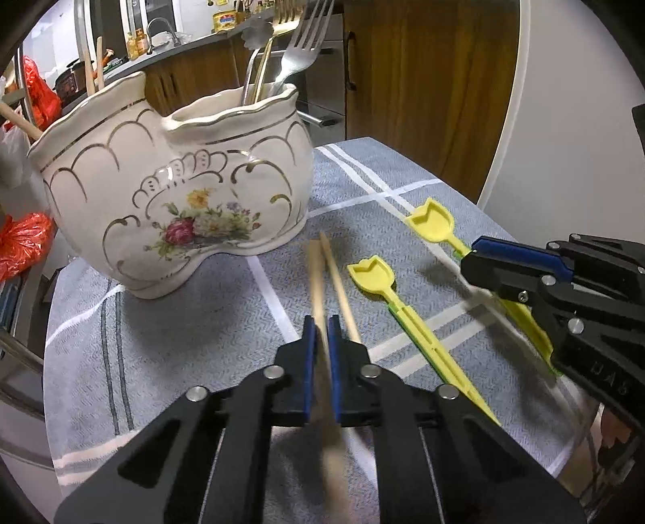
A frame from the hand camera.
lens-to-surface at (365, 356) distance ... 93 millimetres
the surface at (160, 173) or the surface at (367, 198) in front ... the surface at (160, 173)
the surface at (455, 90) z-depth ... 270 millimetres
camera range to the surface at (423, 309) ... 132 millimetres
the surface at (467, 275) depth ... 110 millimetres
